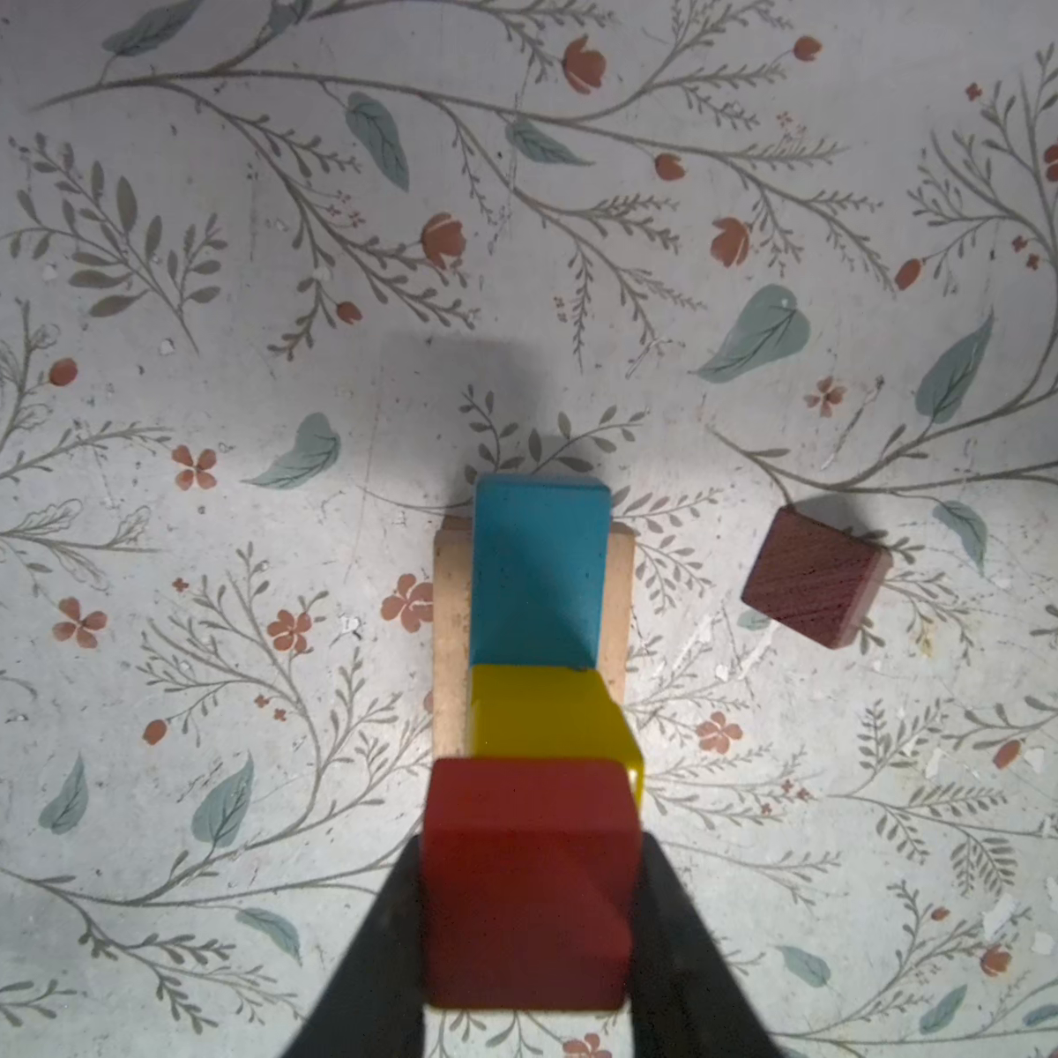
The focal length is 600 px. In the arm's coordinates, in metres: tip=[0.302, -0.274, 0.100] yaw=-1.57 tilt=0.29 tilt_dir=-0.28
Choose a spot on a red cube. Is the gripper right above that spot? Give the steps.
Red cube: pixel (525, 905)
Where the gripper would land: (523, 873)
Gap right in the picture ≈ -0.001 m
Gap up in the picture ≈ 0.005 m, after correcting for the viewing angle (in raw pixels, the point is below the landing spot)
Picture right, in the arm's axes = (cos(yaw), sin(yaw)) = (cos(-1.57), sin(-1.57)) = (0.001, -1.000)
Picture up, in the arm's axes = (-sin(yaw), cos(yaw)) = (1.000, 0.001)
Move = gap right · picture right + gap up · picture up = -0.001 · (0.001, -1.000) + 0.005 · (1.000, 0.001) = (0.005, 0.001) m
Target = tip + move = (0.302, -0.274) + (0.005, 0.001) = (0.307, -0.273) m
Distance to move = √(0.005² + 0.001²) = 0.005 m
Lined up (within 0.02 m)? 0.005 < 0.02, so yes
